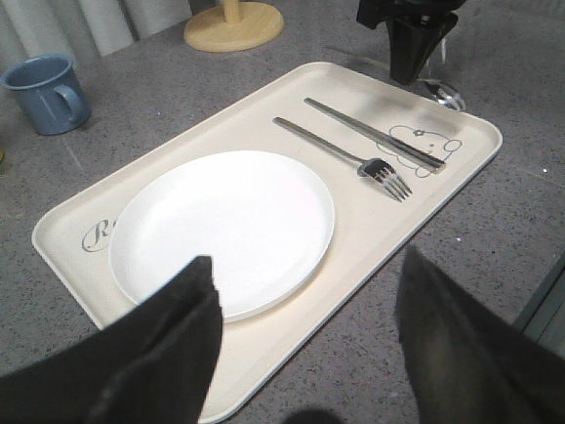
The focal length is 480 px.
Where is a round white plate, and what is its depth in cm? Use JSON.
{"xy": [250, 209], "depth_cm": 42.6}
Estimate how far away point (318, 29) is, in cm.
69.8
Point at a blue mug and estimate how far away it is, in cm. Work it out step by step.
Position in the image: (44, 85)
Opposite edges: (31, 58), (58, 133)
Size in the image = √((58 − 31)² + (133 − 58)²) = 80 px
True size ≈ 9.4 cm
Distance from the camera = focal length × true size ÷ size in the image = 480 × 9.4 ÷ 80 = 56.4 cm
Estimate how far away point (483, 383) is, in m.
0.076
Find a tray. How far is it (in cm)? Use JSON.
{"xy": [374, 224], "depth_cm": 40.0}
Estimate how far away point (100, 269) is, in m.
0.395
